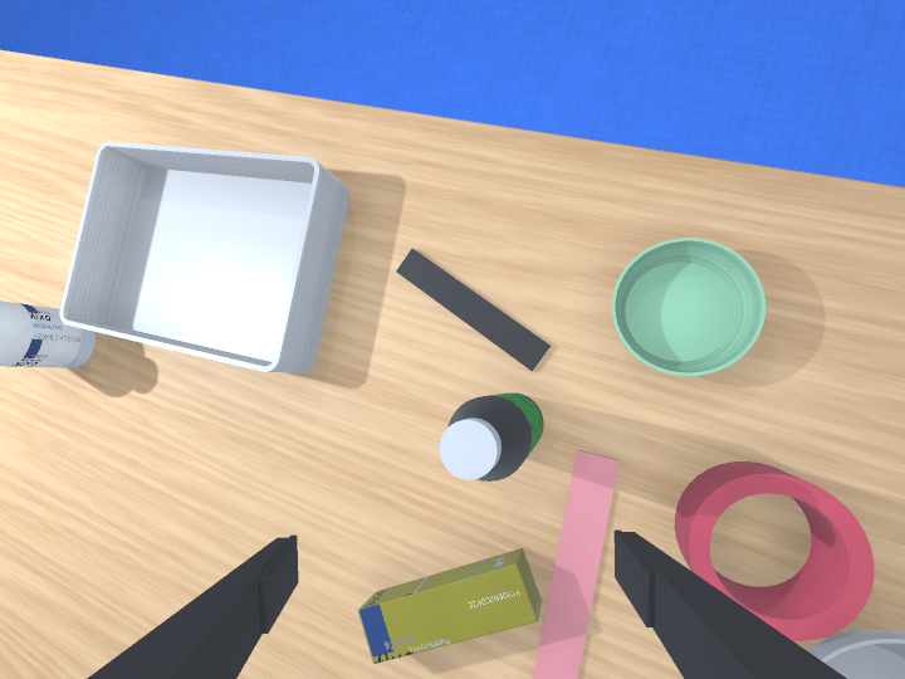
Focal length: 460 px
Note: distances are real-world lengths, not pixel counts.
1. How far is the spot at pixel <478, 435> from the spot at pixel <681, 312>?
About 21.6 centimetres.
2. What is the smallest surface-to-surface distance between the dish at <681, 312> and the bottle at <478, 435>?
About 8.2 centimetres.
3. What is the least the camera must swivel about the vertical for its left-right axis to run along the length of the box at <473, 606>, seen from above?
About 21 degrees.
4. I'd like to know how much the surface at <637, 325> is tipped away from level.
About 0 degrees.
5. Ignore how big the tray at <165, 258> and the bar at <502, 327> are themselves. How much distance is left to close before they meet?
About 6.6 centimetres.
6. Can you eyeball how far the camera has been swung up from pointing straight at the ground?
About 16 degrees.
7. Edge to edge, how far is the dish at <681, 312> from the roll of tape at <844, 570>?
About 6.8 centimetres.
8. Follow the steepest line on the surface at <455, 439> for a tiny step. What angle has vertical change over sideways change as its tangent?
About 0 degrees.
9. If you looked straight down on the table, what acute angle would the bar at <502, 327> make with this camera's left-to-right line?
About 37 degrees.
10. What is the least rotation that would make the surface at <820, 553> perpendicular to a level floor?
About 0 degrees.
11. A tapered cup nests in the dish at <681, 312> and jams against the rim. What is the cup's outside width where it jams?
About 9.6 centimetres.
